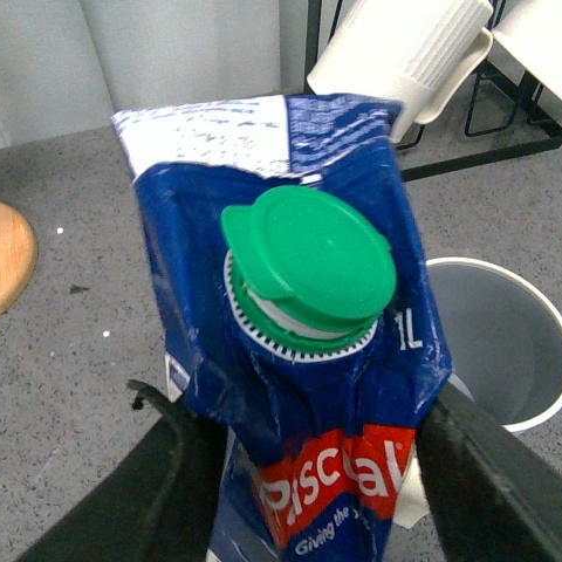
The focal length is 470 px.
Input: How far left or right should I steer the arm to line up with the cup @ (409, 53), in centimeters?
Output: Right 8 cm.
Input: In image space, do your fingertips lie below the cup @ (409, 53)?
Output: Yes.
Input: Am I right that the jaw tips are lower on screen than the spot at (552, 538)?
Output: No.
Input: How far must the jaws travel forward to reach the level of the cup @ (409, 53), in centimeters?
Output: 24 cm.
